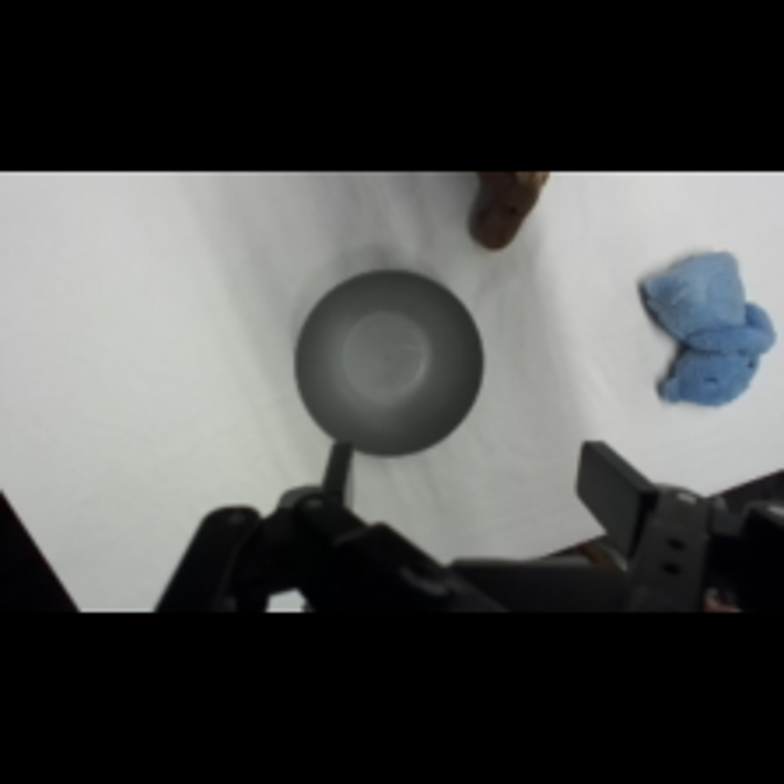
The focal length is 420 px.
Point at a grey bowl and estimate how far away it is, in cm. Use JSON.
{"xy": [386, 362], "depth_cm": 44.9}
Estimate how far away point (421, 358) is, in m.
0.45
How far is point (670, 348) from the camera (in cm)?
45.4
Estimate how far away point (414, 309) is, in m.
0.42
